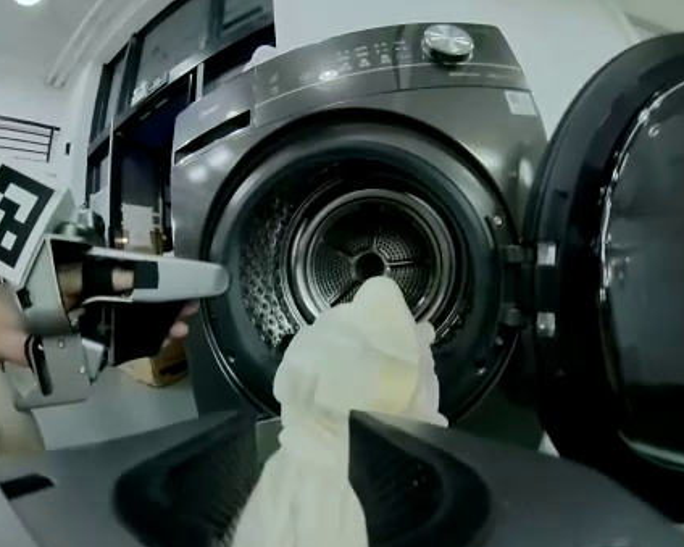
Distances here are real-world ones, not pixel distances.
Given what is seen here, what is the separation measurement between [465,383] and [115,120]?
13.751 feet

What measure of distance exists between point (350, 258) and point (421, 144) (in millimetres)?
519

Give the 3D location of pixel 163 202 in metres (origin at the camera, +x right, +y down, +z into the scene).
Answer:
(-2.499, -1.074, 2.857)

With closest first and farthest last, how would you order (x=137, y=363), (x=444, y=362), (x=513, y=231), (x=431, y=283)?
1. (x=513, y=231)
2. (x=444, y=362)
3. (x=431, y=283)
4. (x=137, y=363)

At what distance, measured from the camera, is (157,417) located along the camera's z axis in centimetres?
70.1

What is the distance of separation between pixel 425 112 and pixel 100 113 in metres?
5.037

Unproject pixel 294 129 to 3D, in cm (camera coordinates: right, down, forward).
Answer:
(-6.0, -20.2, 31.1)

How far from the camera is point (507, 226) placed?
26.5 centimetres

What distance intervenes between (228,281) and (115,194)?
3590mm

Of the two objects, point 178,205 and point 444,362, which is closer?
point 444,362

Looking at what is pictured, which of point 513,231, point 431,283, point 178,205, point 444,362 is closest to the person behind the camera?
point 513,231

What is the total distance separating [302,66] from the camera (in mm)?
295

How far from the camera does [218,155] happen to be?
0.335 meters

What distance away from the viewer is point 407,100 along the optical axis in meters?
0.272

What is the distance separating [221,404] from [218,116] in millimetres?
504

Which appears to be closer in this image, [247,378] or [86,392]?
[86,392]

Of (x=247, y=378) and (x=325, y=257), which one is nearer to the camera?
(x=247, y=378)

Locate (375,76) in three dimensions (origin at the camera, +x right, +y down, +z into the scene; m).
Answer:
(0.051, -0.257, 0.277)

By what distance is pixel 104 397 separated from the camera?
2.401ft

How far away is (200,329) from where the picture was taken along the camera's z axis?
0.368 metres

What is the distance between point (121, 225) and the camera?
7.584 ft

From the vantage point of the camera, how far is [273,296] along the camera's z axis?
726 millimetres

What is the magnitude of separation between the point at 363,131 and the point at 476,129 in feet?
0.455
